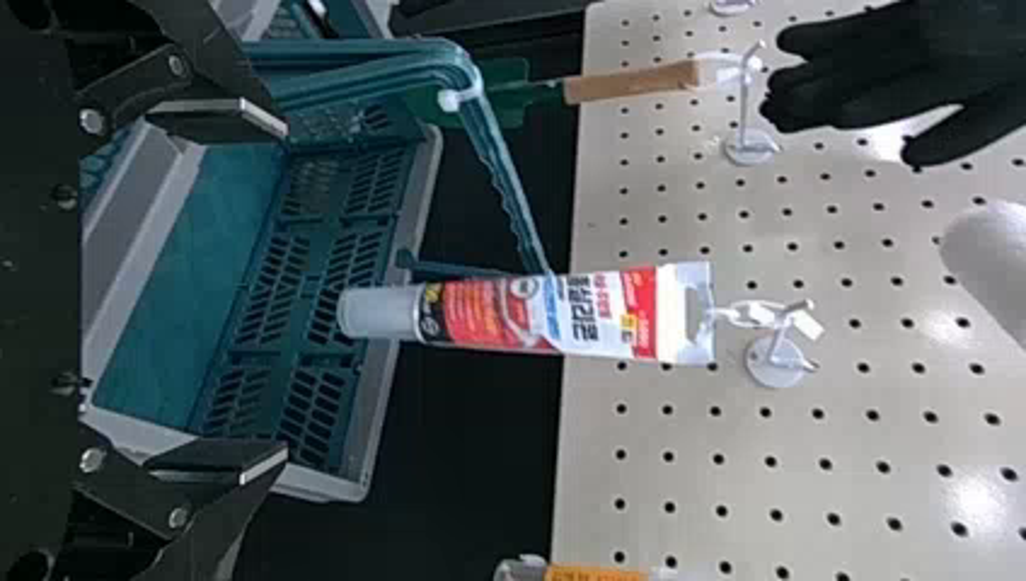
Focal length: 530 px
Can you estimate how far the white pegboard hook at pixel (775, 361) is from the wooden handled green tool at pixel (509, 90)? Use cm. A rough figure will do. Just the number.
26
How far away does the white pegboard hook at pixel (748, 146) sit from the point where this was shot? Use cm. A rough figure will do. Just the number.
41
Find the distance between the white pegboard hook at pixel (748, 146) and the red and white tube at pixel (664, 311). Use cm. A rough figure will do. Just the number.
22
